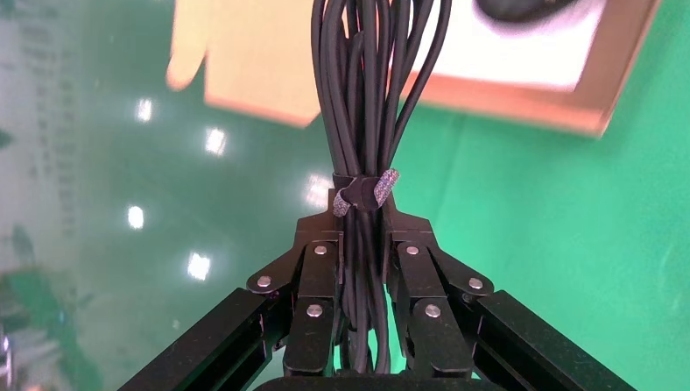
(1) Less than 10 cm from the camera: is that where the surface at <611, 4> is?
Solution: no
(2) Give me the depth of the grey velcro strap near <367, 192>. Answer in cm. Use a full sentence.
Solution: In this image, the depth of the grey velcro strap near <367, 192> is roughly 13.9 cm.
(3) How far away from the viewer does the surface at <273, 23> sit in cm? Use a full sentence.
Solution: The depth at the surface at <273, 23> is 32.8 cm.
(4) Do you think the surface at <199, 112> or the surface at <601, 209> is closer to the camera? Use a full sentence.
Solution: Comparing the surface at <199, 112> with the surface at <601, 209>, the nearer to the camera is the surface at <601, 209>.
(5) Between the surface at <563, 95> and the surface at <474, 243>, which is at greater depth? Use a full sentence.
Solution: Of the pair the surface at <563, 95> and the surface at <474, 243>, the one farther out is the surface at <474, 243>.
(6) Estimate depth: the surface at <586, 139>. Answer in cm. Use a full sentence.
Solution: From where the picture was taken, the surface at <586, 139> is about 25.0 cm away.
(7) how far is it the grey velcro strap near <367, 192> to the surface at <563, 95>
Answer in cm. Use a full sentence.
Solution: The distance from the grey velcro strap near <367, 192> to the surface at <563, 95> is 19.0 cm.
